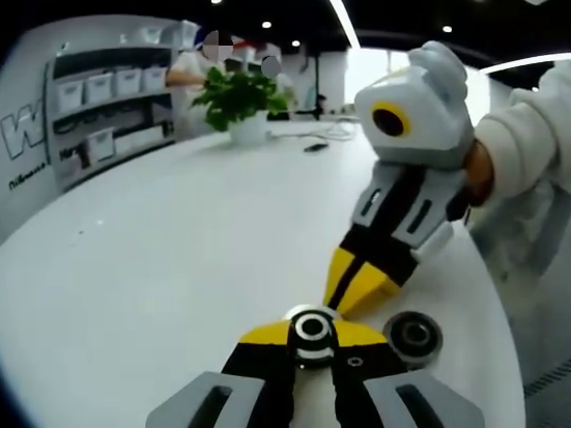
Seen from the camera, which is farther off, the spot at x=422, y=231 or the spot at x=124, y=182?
the spot at x=124, y=182
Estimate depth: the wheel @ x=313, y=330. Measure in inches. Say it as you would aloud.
five inches
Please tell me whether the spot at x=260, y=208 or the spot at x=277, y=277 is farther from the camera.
the spot at x=260, y=208
